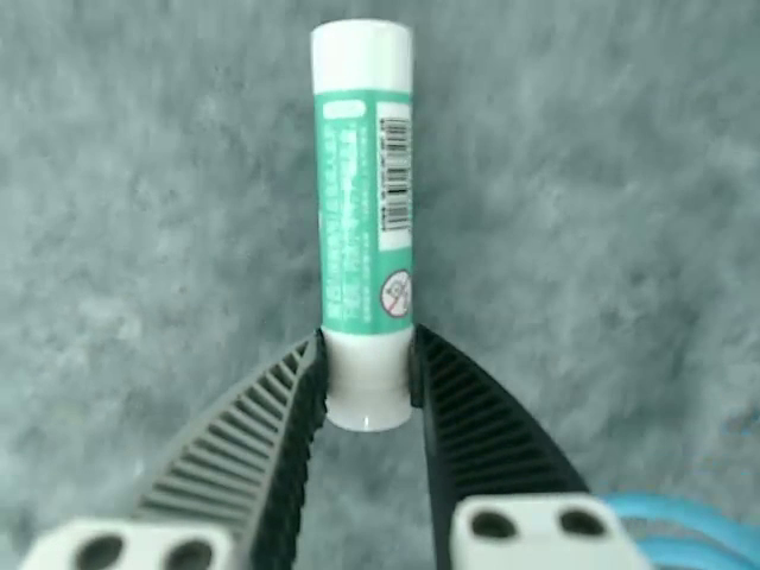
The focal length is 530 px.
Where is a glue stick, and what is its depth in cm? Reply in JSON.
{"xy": [360, 56], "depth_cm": 9.4}
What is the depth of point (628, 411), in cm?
12.5
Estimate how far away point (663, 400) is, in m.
0.12
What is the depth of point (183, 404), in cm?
11.6
